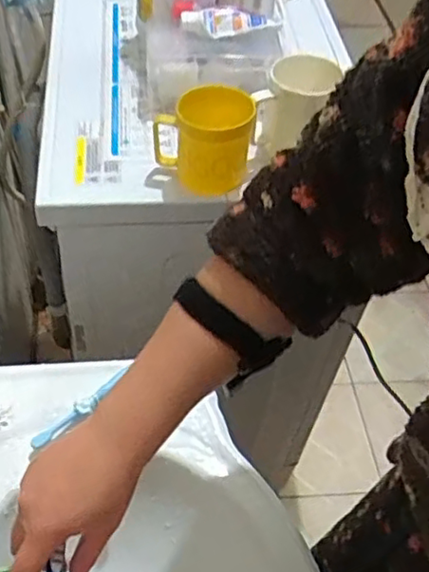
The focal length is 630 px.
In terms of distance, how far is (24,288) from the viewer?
5.546 ft

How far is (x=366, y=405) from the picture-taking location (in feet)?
5.27

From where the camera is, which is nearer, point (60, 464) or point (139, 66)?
point (60, 464)

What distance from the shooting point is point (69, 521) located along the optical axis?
1.378 feet

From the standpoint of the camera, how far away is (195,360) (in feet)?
1.44

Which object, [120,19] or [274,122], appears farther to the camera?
[120,19]

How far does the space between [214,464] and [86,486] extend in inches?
8.13

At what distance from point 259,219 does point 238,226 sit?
17 mm

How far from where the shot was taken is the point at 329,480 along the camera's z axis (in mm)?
1505

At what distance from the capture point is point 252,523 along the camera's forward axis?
0.59m

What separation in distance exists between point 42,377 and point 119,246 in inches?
7.94

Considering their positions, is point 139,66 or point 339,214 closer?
point 339,214

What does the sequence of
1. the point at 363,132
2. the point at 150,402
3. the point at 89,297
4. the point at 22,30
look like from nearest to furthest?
1. the point at 363,132
2. the point at 150,402
3. the point at 89,297
4. the point at 22,30

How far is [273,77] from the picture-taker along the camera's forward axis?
29.76 inches

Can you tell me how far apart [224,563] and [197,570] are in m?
0.03

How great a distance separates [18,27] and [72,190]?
2.864 feet

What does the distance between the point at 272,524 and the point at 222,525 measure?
5.7 cm

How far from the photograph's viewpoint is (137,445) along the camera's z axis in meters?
0.43

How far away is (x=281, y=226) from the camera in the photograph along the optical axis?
41.5 centimetres

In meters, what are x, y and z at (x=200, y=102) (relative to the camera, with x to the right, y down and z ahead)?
(-0.018, -0.203, 0.743)

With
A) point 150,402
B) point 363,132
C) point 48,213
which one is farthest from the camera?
point 48,213

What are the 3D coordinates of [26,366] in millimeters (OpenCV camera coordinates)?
(-204, 87, 658)

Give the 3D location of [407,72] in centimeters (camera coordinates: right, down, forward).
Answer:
(8.9, -9.8, 32.0)
